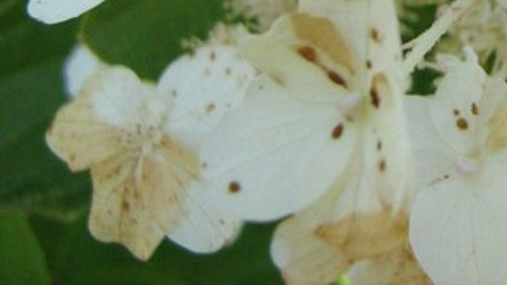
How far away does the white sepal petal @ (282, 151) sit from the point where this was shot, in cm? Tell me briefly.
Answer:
Its depth is about 19.8 cm.
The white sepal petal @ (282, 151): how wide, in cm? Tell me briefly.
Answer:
That'd be about 1.4 cm.
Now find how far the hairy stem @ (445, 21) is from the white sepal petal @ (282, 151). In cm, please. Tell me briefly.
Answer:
Around 2.3 cm, point to point.
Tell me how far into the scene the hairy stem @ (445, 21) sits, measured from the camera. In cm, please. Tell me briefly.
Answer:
The depth is 20.0 cm.
